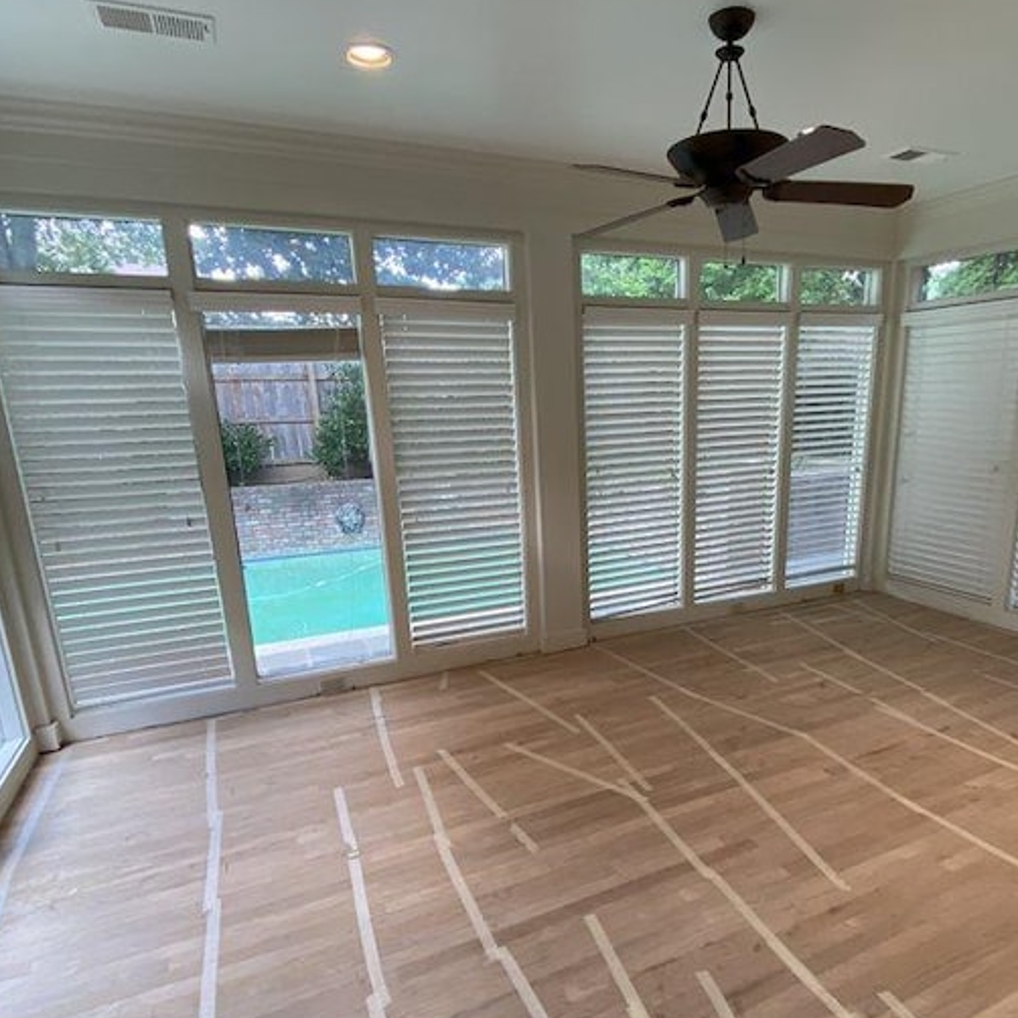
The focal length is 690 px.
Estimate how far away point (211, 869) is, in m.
2.566
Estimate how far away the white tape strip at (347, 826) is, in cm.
278.5
